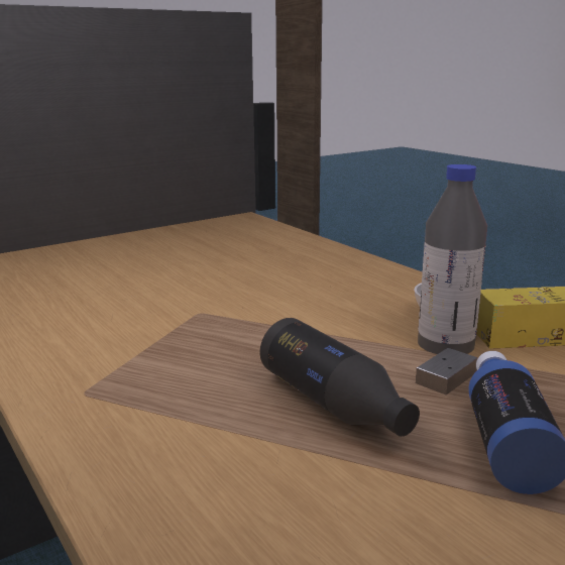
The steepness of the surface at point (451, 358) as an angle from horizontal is 0°.
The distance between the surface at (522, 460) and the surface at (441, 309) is 0.243 m.
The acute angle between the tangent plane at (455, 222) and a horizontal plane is 64°.
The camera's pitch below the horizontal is 20°.
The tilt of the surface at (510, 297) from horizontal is 0°.
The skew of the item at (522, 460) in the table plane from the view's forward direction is 7°.
